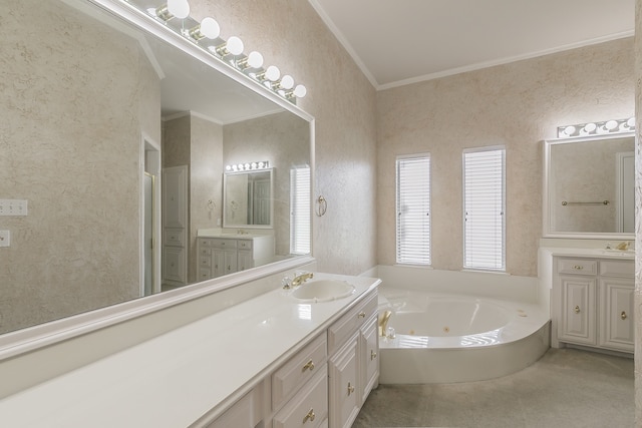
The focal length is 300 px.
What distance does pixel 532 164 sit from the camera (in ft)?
10.4

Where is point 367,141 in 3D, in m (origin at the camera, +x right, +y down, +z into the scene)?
(0.56, -0.87, 3.59)

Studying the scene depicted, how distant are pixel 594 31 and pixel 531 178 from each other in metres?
1.42

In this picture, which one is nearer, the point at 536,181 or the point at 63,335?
the point at 63,335

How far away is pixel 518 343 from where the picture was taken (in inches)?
93.4

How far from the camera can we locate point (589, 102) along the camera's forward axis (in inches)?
117

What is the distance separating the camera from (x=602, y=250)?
2.81 m

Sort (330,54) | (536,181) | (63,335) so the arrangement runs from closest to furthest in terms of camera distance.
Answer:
(63,335)
(330,54)
(536,181)

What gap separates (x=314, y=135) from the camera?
7.66ft

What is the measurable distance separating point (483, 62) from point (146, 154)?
142 inches

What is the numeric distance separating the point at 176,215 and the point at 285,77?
1176mm

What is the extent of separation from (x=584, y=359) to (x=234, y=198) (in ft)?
10.4

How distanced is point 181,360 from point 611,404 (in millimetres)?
2687

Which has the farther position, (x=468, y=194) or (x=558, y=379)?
(x=468, y=194)

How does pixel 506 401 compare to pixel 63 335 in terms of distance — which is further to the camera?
pixel 506 401

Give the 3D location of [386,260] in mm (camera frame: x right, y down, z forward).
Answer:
(853, 599, 3893)

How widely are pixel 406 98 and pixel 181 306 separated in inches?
139

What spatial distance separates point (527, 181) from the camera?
320cm

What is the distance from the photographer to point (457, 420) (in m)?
1.86

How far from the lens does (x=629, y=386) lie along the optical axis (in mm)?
2152

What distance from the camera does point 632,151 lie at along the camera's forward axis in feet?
9.16

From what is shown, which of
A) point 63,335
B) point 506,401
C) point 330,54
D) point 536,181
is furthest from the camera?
point 536,181

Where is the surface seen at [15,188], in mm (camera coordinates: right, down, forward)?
(-796, -65, 782)
